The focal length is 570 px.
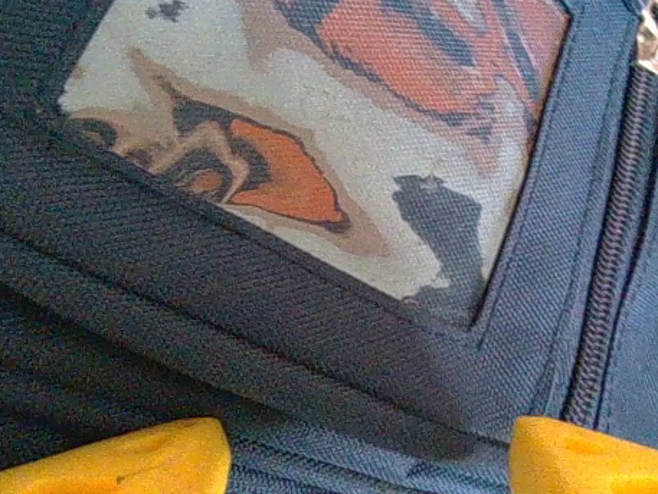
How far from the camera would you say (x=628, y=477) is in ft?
0.229

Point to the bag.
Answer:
(372,362)

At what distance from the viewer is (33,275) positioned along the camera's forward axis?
0.081 m

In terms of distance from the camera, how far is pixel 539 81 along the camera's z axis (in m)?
0.136

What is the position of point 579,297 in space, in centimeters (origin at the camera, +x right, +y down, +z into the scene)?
(5.7, 1.1, 12.7)

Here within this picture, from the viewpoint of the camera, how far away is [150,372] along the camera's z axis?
0.091 metres

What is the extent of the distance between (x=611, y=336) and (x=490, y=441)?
44 millimetres

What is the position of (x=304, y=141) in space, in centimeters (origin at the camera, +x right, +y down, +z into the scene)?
(-0.4, -1.9, 10.4)

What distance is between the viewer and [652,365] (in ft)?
0.441

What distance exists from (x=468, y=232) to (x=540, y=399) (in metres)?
0.038

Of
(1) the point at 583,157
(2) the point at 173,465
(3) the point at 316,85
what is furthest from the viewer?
(1) the point at 583,157

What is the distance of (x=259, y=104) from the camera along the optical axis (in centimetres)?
10.2

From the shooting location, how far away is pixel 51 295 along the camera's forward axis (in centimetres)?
8.2

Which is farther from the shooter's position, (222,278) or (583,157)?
(583,157)

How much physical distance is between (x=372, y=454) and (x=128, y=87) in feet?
0.243

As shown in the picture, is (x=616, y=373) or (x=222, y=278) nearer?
(x=222, y=278)

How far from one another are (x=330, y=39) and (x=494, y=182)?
0.046 meters

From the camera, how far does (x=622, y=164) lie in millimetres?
140
